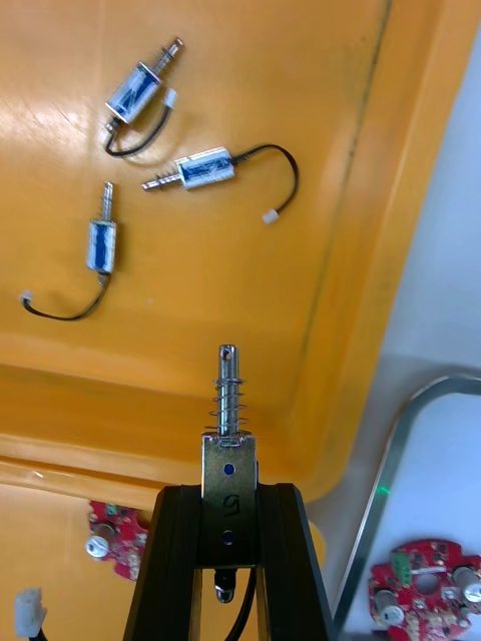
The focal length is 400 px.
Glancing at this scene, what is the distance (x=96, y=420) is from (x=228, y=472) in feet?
0.52

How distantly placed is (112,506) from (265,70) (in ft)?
1.01

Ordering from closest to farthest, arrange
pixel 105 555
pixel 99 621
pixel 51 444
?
pixel 51 444, pixel 105 555, pixel 99 621

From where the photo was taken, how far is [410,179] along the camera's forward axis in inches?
6.72

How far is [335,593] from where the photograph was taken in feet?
1.03

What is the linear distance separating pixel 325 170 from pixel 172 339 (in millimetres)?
142

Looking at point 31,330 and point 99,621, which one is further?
point 99,621

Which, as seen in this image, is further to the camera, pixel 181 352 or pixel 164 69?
pixel 181 352

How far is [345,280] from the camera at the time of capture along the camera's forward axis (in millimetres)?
212

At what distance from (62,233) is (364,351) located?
0.19 m

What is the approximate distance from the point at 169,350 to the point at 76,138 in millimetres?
141

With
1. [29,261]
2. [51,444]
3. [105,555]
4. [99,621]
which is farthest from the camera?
[99,621]

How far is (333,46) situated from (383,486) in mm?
288

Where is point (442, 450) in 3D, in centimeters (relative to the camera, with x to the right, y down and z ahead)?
(15.1, 10.0, 27.8)

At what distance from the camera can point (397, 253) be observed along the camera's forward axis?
179 millimetres

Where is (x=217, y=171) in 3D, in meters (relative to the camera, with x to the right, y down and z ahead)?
(-0.007, -0.077, 0.218)

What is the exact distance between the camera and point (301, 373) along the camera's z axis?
26.5cm

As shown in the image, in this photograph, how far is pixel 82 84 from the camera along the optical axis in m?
0.22

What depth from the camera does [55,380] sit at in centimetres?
26.5

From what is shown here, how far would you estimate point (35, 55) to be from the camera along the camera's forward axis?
0.713 feet

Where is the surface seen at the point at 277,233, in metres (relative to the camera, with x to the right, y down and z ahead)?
(0.028, -0.047, 0.242)

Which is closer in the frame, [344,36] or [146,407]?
[344,36]

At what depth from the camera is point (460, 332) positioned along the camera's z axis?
25.9 centimetres
